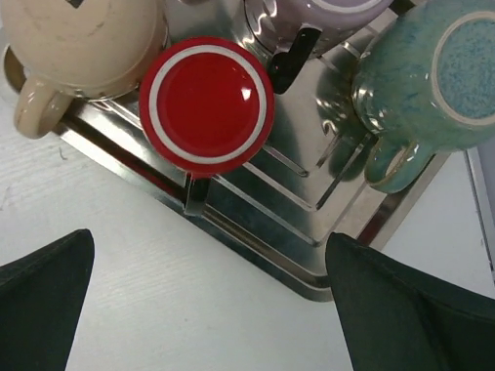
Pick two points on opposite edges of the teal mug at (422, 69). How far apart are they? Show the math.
True size ≈ 9.9 cm
Edge pixels: (395, 22), (469, 148)
Size in pixels = √((469 − 395)² + (148 − 22)²) = 146 px
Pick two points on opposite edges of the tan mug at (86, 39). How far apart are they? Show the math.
True size ≈ 9.3 cm
Edge pixels: (12, 49), (167, 29)
Size in pixels = √((167 − 12)² + (49 − 29)²) = 156 px
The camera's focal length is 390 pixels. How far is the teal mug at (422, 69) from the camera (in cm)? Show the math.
Depth = focal length × true size / size in pixels = 390 × 9.9 / 146 = 26.4 cm
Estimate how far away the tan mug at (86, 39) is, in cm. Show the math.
Depth = focal length × true size / size in pixels = 390 × 9.3 / 156 = 23.3 cm
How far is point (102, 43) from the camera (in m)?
0.218
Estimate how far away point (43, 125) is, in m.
0.256
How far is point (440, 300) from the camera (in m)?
0.079
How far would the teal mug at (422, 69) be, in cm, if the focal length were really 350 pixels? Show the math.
Depth = focal length × true size / size in pixels = 350 × 9.9 / 146 = 23.7 cm
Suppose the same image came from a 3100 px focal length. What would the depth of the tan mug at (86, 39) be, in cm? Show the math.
Depth = focal length × true size / size in pixels = 3100 × 9.3 / 156 = 184.8 cm
